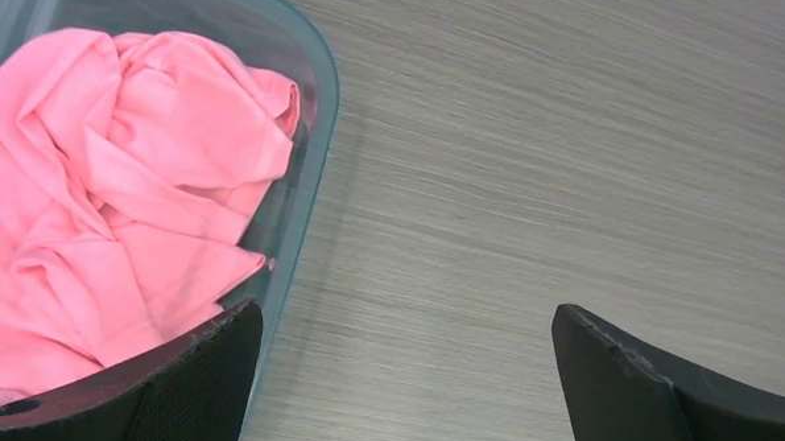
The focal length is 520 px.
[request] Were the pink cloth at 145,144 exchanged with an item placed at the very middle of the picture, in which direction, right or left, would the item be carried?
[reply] left
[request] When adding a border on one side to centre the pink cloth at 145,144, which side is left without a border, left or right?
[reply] right
